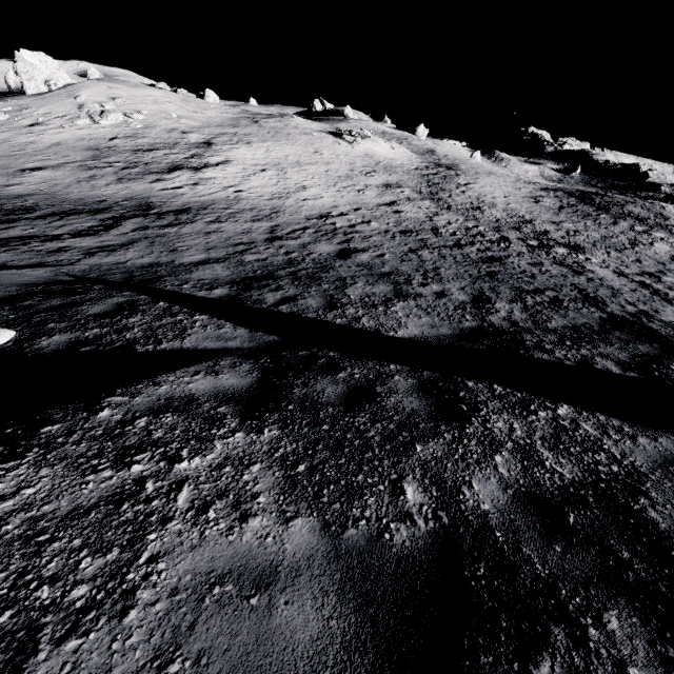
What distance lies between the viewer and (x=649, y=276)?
1459cm

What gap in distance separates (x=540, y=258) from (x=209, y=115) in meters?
36.7

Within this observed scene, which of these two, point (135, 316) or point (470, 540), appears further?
point (135, 316)

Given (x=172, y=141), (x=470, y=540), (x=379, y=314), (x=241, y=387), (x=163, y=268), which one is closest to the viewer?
(x=470, y=540)

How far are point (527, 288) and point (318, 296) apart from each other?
6780mm

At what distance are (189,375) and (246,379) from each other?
2.20ft

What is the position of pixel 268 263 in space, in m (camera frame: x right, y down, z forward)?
(-2.20, -2.34, 10.76)

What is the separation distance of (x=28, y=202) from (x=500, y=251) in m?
21.1

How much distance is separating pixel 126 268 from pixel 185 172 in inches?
604

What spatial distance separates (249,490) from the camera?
7.92ft

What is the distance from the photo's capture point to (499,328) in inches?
287

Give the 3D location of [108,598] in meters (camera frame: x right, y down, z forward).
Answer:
(-1.07, 1.23, 1.59)

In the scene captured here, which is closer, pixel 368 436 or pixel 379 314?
pixel 368 436

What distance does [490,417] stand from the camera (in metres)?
3.73

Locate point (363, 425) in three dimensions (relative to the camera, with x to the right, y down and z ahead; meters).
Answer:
(0.27, 0.90, 3.40)

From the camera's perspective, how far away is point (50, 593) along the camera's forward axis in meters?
1.56

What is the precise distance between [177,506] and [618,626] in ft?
8.38

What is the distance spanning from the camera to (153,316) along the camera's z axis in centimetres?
610

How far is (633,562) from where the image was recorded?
2139 millimetres

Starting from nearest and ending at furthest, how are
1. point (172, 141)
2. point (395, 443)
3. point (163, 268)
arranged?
point (395, 443) → point (163, 268) → point (172, 141)

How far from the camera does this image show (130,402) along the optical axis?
3.22 meters

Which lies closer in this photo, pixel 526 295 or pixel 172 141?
pixel 526 295

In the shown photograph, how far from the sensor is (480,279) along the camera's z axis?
10.8 m
